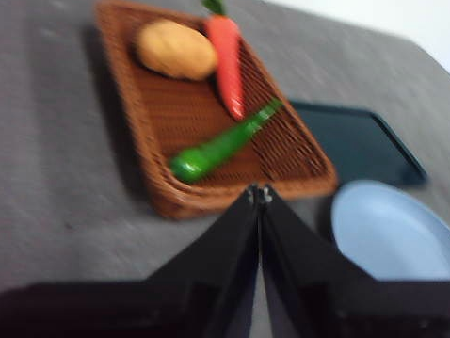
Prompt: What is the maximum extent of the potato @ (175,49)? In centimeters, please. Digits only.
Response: 9.6

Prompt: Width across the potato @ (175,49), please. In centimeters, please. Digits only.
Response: 6.0

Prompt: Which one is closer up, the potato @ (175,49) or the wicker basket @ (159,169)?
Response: wicker basket

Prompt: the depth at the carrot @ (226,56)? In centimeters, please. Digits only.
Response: 51.4

